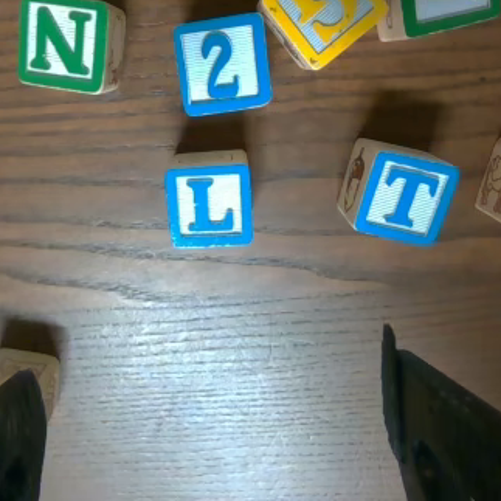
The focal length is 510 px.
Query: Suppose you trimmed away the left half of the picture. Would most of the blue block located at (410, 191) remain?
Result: yes
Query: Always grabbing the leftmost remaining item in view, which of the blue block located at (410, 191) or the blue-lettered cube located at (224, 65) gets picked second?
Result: the blue block
